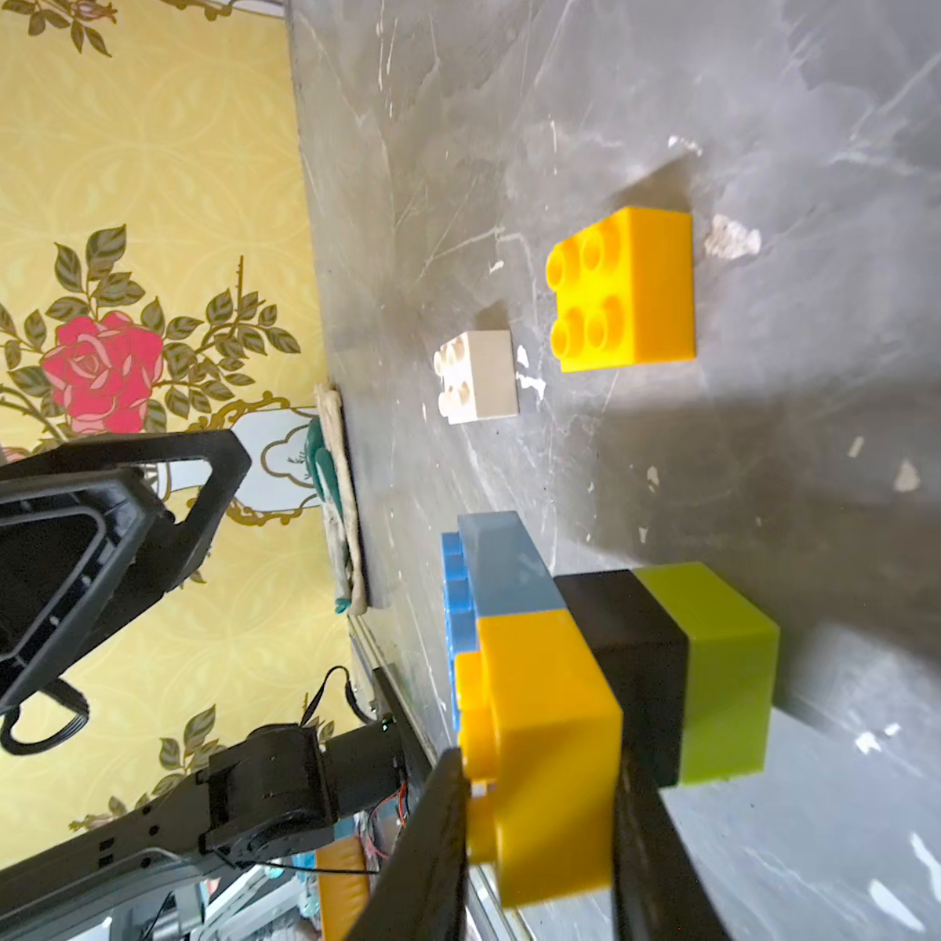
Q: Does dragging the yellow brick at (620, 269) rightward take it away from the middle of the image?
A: yes
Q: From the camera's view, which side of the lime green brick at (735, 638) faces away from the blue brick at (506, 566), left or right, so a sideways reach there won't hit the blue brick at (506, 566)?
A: right
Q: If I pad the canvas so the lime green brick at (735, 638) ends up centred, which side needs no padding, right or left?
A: left
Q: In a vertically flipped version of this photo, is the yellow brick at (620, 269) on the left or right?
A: right
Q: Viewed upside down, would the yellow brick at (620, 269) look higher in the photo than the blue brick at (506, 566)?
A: no
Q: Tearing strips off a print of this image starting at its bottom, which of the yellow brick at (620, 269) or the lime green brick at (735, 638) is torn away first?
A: the lime green brick
